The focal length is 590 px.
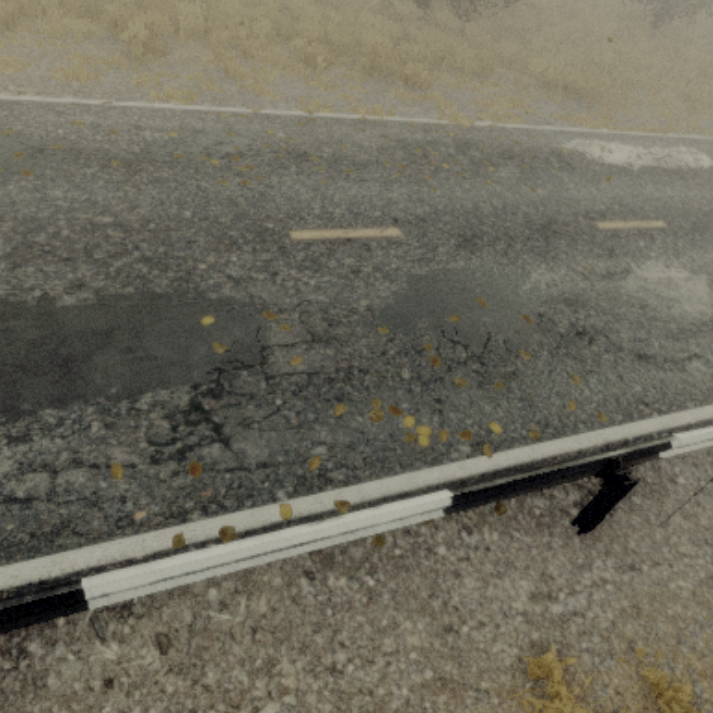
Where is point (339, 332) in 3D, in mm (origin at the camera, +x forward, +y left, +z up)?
(6455, 169, 237)

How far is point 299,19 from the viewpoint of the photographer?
1399cm

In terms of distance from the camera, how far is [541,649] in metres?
4.59

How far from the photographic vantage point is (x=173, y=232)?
7065 mm

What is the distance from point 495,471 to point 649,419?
2.24 metres

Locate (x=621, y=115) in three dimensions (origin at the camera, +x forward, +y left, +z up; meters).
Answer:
(14.48, -6.41, 5.75)

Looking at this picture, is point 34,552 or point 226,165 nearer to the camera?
point 34,552

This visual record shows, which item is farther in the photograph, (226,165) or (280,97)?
(280,97)

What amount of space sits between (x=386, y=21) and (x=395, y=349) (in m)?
11.8

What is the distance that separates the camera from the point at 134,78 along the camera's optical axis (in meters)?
10.3

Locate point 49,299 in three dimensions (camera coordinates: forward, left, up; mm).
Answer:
(5920, 2959, 529)

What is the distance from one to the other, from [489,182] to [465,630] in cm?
728

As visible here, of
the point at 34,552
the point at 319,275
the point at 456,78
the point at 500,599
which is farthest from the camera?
the point at 456,78

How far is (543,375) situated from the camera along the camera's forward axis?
6.70m

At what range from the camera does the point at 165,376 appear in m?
5.55

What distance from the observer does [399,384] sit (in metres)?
6.12

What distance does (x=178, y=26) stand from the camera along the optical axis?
12325 mm

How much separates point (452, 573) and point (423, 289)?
3.56 metres

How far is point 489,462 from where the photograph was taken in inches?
224

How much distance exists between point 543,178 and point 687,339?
3971mm

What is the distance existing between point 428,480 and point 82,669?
10.0 feet

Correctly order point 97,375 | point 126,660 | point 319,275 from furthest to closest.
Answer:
point 319,275, point 97,375, point 126,660

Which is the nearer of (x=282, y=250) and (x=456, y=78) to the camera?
(x=282, y=250)
